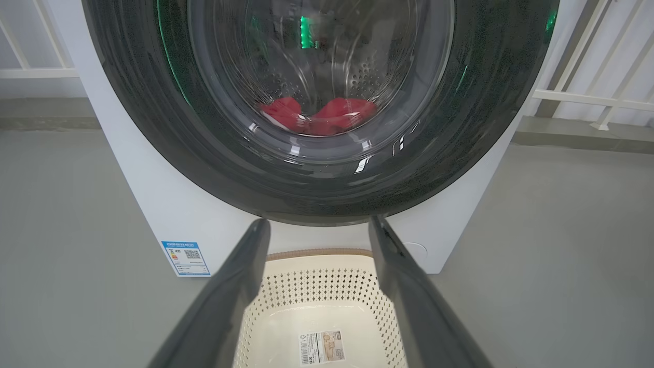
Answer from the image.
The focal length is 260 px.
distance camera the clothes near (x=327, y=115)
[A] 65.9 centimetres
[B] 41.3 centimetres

[B] 41.3 centimetres

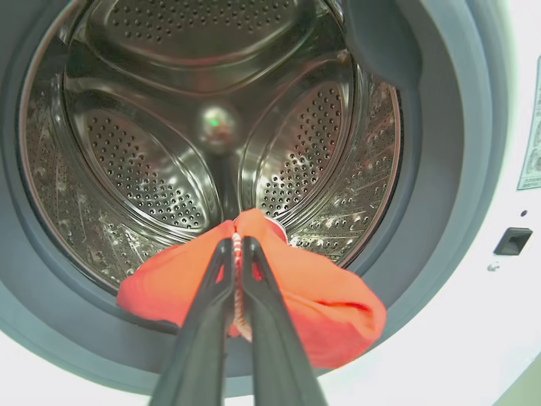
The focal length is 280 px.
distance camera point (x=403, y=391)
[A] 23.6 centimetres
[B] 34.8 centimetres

[A] 23.6 centimetres

